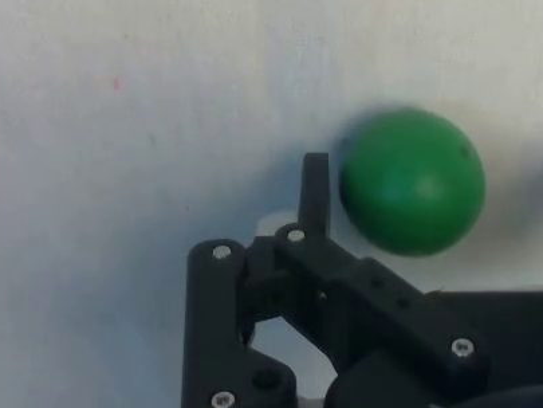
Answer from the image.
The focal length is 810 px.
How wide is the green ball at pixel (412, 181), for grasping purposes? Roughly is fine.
~0.04 m
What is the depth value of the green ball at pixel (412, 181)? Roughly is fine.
~0.23 m
